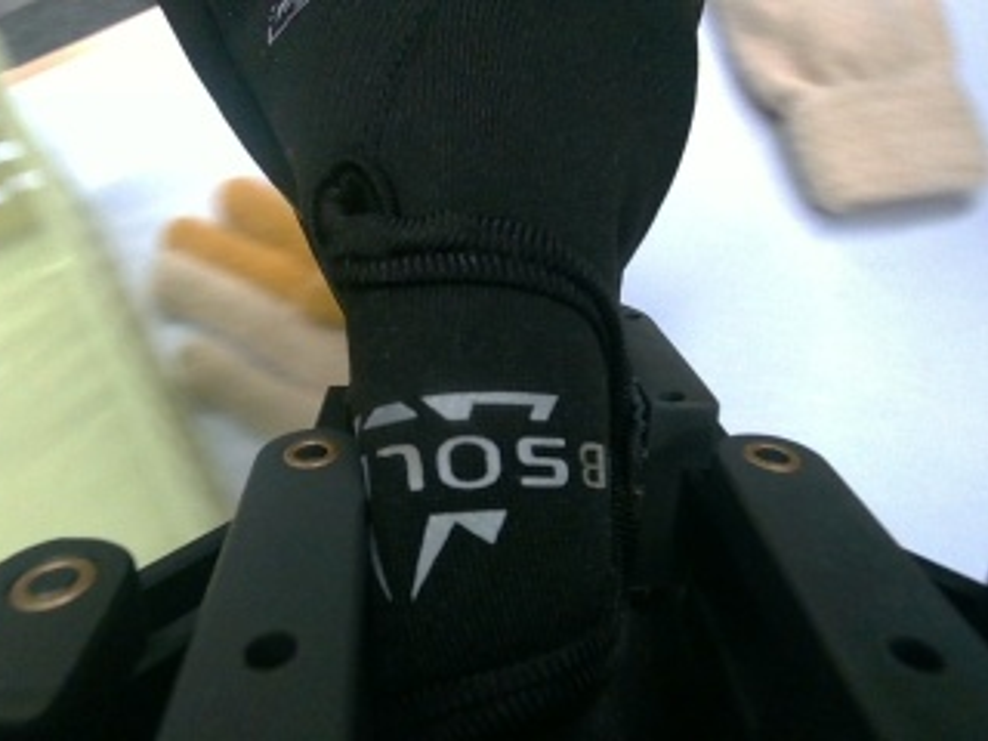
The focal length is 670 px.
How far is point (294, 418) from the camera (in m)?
0.226
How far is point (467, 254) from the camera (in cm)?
7.7
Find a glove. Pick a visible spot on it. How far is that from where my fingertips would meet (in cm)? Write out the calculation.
Where the fingertips would meet: pixel (521, 409), depth ≈ 11.2 cm
Glove: pixel (844, 60), depth ≈ 27.6 cm
Forward = object depth − fingertip depth = 27.6 − 11.2 = 16.4 cm
Right of the fingertips ≈ 15.1 cm
Down from the fingertips ≈ -13.5 cm
Total distance = √(forward² + right² + down²) = √(16.4² + 15.1² + (-13.5)²) = 26.1 cm
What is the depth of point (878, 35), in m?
0.281
